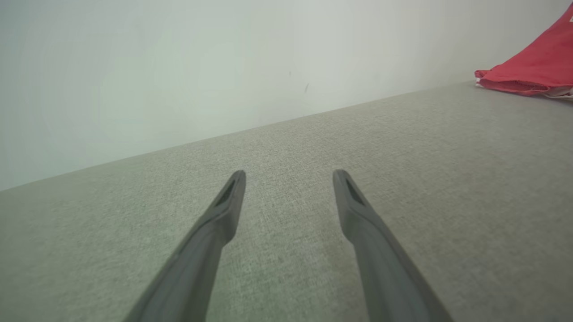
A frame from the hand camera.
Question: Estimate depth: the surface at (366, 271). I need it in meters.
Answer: I'd say 0.070 m.

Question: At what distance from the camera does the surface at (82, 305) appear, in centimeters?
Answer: Roughly 10.1 cm.

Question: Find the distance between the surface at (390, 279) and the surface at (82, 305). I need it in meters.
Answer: Around 0.140 m.

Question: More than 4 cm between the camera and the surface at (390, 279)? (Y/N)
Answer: Y

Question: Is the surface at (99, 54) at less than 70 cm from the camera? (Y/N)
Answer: Y

